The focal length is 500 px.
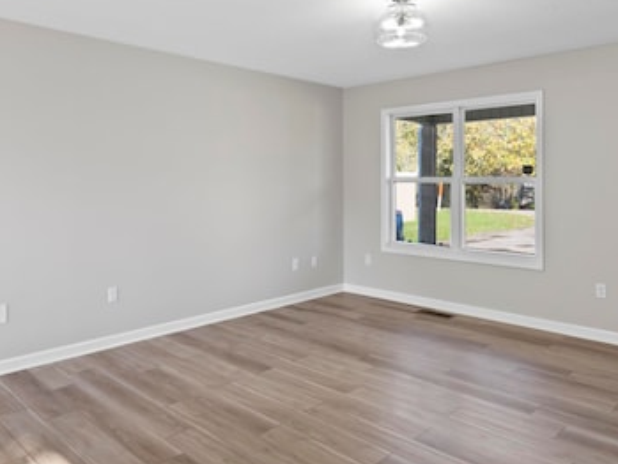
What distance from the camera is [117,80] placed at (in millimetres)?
4010

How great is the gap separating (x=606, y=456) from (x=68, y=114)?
13.2 feet

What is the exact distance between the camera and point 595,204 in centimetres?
449

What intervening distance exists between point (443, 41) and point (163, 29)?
2276mm

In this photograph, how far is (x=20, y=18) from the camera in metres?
3.35

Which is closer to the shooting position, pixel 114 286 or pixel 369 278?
pixel 114 286

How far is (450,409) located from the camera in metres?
3.17

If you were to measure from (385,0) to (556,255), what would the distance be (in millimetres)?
2889

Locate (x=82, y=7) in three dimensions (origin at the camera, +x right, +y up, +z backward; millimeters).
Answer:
(-1534, 1513, -3190)

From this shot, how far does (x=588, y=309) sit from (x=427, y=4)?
3.02 m

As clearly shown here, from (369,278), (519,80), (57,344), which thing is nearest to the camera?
(57,344)

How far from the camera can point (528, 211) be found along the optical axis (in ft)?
16.1

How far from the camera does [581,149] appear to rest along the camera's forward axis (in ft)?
14.8

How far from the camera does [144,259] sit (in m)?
4.37

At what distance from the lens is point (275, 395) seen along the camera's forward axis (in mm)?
3330

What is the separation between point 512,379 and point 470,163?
2.39 metres

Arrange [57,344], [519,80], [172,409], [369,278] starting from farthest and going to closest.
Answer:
[369,278] > [519,80] > [57,344] > [172,409]

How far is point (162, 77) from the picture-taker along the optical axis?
170 inches

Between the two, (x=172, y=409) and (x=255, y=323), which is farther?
(x=255, y=323)

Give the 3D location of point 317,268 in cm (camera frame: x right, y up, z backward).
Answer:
(9, -41, -604)

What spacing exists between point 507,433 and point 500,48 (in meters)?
3.11

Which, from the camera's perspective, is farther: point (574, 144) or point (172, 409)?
point (574, 144)

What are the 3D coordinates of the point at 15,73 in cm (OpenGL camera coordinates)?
(-213, 114, -343)
